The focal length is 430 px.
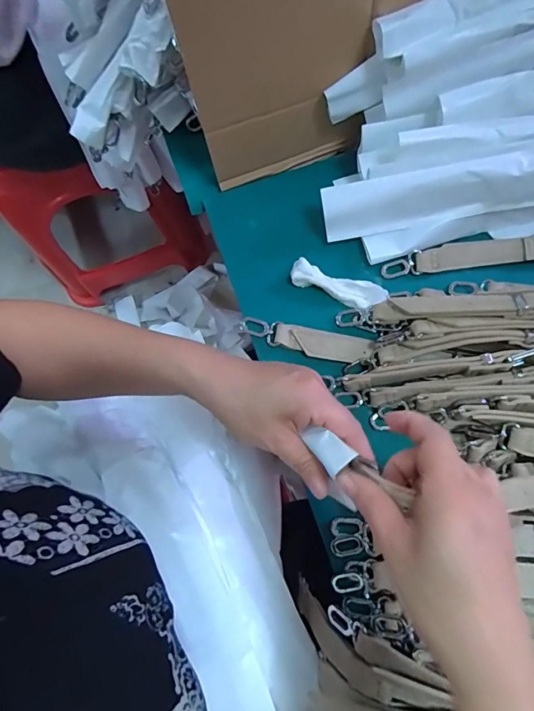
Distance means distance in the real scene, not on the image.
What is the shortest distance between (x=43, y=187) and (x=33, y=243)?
0.196m

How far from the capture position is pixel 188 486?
0.439 metres

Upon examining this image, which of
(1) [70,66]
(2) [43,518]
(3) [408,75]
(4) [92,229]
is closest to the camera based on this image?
(2) [43,518]

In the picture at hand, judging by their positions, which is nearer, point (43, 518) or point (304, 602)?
point (43, 518)

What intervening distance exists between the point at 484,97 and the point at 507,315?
201mm

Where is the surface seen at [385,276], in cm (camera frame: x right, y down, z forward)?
(12.5, -8.3, 43.4)

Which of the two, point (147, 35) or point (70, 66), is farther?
point (70, 66)

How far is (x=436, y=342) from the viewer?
373mm

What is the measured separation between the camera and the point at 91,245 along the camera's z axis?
144.7 centimetres

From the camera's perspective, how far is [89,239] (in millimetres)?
1430

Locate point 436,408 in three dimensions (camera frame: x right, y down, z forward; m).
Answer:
(0.157, 0.048, 0.380)

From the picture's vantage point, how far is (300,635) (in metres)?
0.425

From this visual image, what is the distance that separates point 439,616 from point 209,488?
278 millimetres

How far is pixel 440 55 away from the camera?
13.39 inches

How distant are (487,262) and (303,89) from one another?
0.254 meters

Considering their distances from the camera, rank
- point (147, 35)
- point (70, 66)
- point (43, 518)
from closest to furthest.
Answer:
point (43, 518) < point (147, 35) < point (70, 66)

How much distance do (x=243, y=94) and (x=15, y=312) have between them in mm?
268

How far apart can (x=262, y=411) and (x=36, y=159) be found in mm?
726

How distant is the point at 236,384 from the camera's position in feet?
0.975

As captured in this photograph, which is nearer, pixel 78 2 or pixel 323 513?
pixel 323 513

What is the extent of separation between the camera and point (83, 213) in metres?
1.365

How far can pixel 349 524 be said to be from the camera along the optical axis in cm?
38.5

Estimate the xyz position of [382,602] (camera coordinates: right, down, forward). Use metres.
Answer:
(0.099, 0.207, 0.360)
